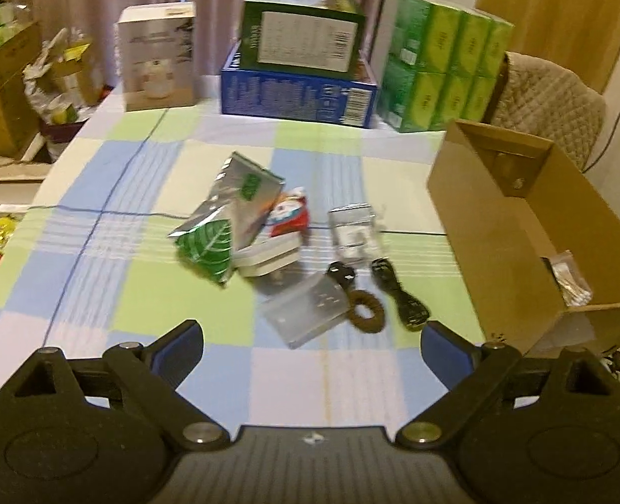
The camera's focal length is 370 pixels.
**Estimate how far from the lens the point at (310,348) is. Roughly is fine. Answer in a sentence.**
I'd say 37 centimetres.

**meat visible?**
no

**Say the depth of the checked tablecloth at (133,298). Roughly is fine. Tell me briefly. Don't guess: give null if it isn't shown.**
37 centimetres from the camera.

**Find the distance between the flat blue box and the camera. Roughly is fine. Tell me briefly. Don't guess: give null if it isn't shown.**
62 centimetres, roughly.

**What's the camera's distance to the green box at (305,35)? Roughly is fine. Tell me briefly. Don't guess: give null if it isn't shown.**
Estimated at 54 centimetres.

**Can you see the white carton?**
yes

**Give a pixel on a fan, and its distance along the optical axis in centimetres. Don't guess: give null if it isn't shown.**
null

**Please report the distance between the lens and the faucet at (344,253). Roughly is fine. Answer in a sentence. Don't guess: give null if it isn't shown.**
null

